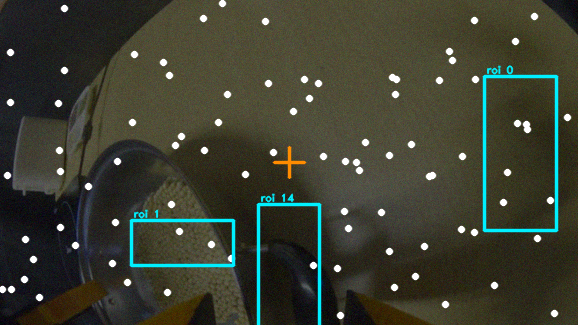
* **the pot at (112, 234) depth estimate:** 0.257 m
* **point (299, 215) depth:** 0.188 m
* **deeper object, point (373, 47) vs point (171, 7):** point (171, 7)
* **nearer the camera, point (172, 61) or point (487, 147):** point (487, 147)
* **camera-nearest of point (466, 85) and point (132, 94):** point (466, 85)
